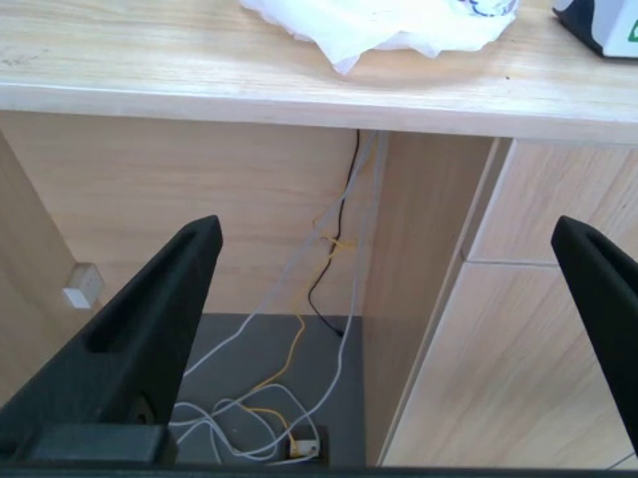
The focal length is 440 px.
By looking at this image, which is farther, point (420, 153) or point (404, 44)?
point (420, 153)

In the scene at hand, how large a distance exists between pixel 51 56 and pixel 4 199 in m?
0.670

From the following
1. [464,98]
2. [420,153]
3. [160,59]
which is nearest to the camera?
[464,98]

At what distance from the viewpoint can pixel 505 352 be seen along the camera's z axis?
515 millimetres

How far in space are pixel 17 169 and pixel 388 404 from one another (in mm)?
834

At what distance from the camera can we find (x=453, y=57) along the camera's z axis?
0.339 meters

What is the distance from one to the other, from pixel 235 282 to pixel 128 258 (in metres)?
0.265

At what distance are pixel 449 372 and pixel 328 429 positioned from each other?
0.612 metres

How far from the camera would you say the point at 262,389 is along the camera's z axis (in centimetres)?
111.9

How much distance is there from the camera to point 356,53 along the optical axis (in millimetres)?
301

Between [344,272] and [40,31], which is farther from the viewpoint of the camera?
[344,272]

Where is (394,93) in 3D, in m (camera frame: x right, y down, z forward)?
(0.053, -0.103, 0.309)

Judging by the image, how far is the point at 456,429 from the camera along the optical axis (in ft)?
2.239

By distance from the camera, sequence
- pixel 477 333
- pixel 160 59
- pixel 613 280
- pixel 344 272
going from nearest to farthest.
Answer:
1. pixel 613 280
2. pixel 160 59
3. pixel 477 333
4. pixel 344 272

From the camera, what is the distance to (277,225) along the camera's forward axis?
1011 mm

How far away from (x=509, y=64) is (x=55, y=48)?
0.347 metres

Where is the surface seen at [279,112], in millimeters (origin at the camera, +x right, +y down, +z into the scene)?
(-27, -87, 308)

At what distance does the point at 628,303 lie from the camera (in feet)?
0.302

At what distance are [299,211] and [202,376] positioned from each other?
0.512 meters

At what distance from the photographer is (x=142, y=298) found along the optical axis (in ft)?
0.323

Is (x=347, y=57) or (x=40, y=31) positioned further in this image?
(x=40, y=31)

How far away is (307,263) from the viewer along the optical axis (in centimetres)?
110.2

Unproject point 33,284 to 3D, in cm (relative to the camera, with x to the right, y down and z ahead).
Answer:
(-59.1, 9.6, 96.1)
